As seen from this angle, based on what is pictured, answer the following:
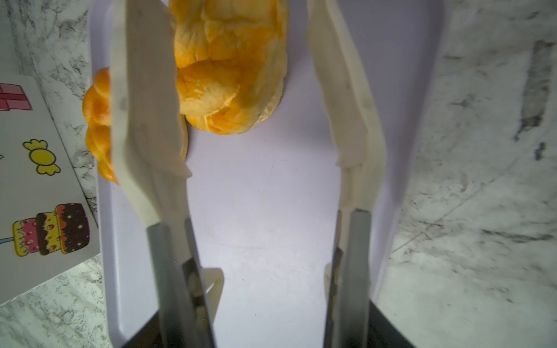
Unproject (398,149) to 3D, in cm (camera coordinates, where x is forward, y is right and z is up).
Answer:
(12.0, 7.9, 1.0)

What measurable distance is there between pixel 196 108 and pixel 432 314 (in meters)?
0.200

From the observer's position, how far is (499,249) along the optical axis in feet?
0.380

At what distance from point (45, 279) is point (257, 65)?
0.274 meters

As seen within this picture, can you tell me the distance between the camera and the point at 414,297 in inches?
5.30

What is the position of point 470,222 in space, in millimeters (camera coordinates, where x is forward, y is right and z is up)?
(118, 121, -32)

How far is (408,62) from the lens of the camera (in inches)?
4.38

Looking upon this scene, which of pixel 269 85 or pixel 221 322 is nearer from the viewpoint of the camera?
pixel 269 85

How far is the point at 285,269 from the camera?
15.8 cm

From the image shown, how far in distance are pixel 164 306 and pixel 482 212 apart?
16.8 cm

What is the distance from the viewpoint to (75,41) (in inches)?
7.86

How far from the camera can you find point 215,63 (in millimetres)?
106

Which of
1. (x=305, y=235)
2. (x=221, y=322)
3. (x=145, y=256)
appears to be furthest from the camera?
(x=145, y=256)

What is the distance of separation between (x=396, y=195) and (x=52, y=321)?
0.519m

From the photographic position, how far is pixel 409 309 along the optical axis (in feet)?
0.449

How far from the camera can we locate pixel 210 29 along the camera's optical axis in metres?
0.102

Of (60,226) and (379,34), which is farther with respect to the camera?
(60,226)
